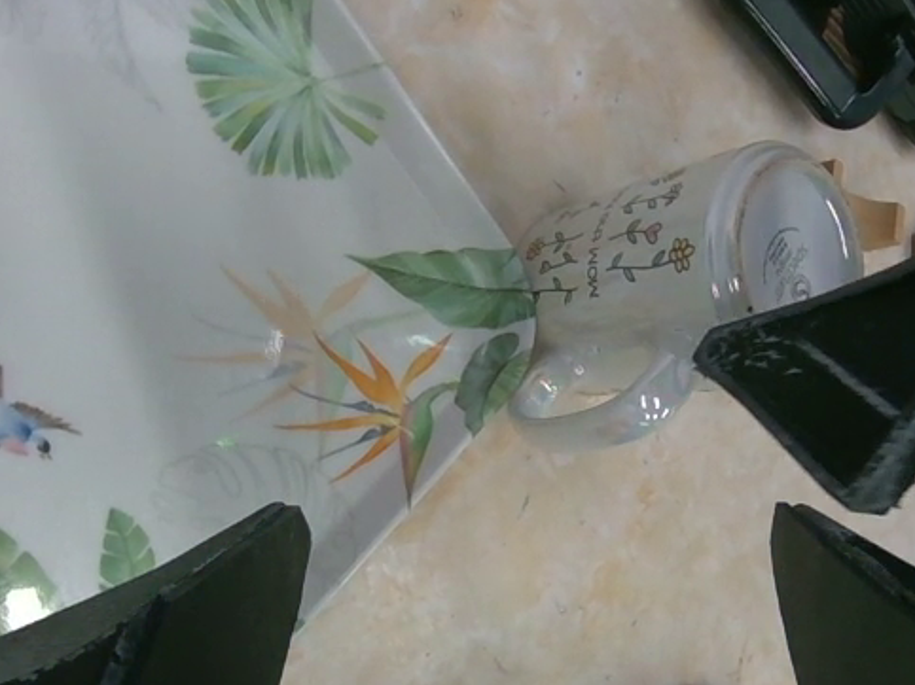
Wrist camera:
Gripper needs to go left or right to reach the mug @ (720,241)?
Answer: right
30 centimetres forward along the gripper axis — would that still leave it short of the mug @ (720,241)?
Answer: no
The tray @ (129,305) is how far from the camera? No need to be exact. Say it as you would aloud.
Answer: twenty-six centimetres
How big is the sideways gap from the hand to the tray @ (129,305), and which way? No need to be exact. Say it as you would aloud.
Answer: left thirteen centimetres
